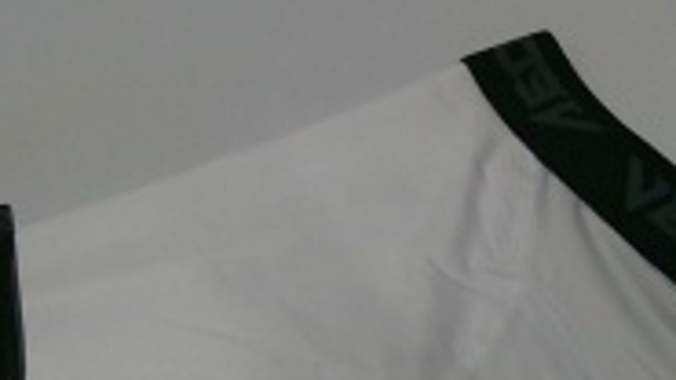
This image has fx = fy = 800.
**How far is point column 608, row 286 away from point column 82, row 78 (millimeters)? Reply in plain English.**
A straight line from point column 608, row 286 to point column 82, row 78 would be 221 millimeters long.

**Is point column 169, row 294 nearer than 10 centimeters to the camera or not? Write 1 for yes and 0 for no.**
0

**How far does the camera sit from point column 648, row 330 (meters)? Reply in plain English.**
Point column 648, row 330 is at a depth of 0.232 meters.

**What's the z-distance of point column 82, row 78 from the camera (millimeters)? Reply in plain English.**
Seen from the camera, point column 82, row 78 lies at a depth of 330 millimeters.

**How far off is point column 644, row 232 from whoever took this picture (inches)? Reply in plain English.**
Point column 644, row 232 is at a depth of 9.9 inches.

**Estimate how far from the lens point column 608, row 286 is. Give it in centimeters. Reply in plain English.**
From the lens, point column 608, row 286 is about 24.2 centimeters away.

